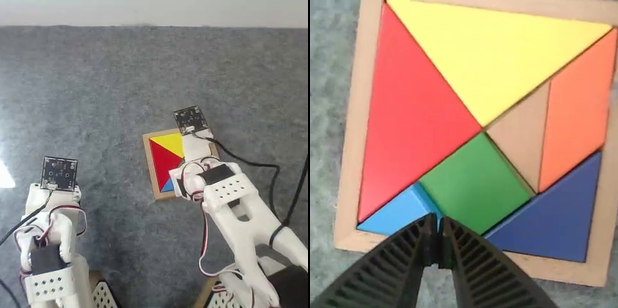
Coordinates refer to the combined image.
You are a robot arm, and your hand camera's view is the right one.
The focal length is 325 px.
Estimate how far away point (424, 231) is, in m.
0.120
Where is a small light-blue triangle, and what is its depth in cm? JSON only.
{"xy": [402, 212], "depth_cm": 15.5}
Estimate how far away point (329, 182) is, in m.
0.160
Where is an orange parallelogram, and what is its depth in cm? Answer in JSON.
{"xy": [579, 116], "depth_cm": 14.9}
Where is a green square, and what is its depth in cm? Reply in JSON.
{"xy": [474, 181], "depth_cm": 15.2}
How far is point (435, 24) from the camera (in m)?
0.152
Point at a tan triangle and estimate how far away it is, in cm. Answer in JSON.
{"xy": [521, 138], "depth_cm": 15.1}
